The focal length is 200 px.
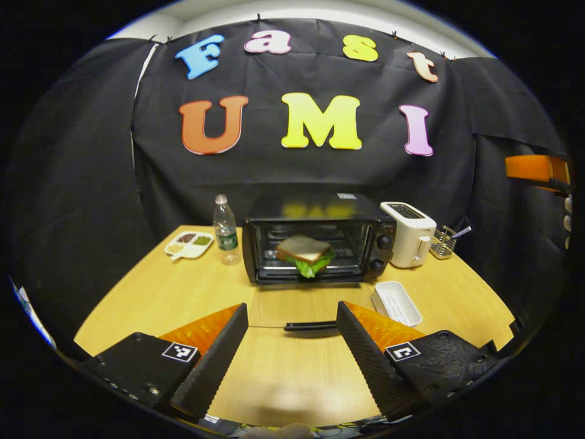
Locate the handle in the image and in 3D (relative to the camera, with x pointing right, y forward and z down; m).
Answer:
(310,326), at (0.031, 0.290, 0.211)

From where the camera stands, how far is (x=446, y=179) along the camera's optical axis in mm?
727

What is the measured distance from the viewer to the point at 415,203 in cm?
78.8

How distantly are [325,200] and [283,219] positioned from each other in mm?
165

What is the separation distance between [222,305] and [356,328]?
356 millimetres

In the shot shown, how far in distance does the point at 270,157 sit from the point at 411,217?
570mm

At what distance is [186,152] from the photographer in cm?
68.5

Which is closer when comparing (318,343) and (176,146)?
(318,343)

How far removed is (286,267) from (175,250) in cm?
37.0

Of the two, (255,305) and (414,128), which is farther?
(414,128)

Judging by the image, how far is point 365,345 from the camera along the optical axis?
7.9cm

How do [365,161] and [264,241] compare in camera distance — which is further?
[365,161]

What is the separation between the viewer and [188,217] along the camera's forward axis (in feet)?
2.646

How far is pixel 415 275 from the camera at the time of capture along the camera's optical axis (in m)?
0.436

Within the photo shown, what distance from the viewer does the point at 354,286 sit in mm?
426

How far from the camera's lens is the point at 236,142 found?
2.323ft

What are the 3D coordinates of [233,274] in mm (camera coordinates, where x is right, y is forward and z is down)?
(-155, 472, 161)

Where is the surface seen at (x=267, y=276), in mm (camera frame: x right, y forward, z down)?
(-57, 425, 148)
